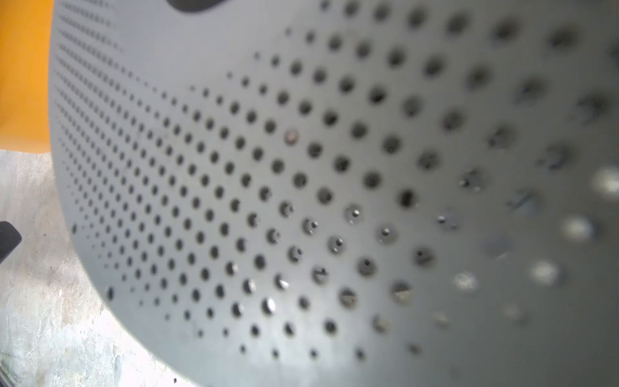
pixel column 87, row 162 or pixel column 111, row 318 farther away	pixel column 111, row 318
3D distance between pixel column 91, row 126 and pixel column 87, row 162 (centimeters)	1.1
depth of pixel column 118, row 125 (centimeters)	6.1
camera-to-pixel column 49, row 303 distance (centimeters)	25.3
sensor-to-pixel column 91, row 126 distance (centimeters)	6.9
